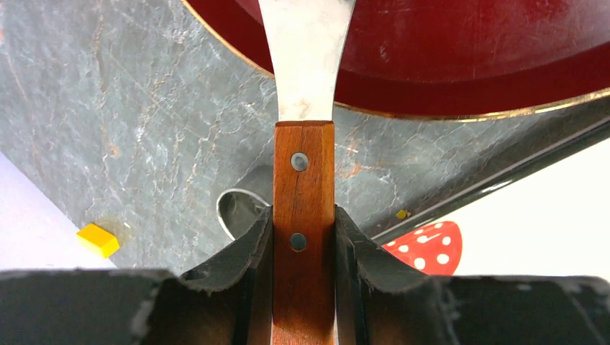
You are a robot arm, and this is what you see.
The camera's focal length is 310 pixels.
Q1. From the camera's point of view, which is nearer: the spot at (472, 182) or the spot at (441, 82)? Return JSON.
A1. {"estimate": "spot at (441, 82)"}

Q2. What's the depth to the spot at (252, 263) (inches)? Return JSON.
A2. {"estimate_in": 3.2}

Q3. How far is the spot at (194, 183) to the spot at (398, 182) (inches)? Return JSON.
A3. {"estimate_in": 7.3}

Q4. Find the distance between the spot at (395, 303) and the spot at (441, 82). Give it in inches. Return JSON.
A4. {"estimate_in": 5.0}

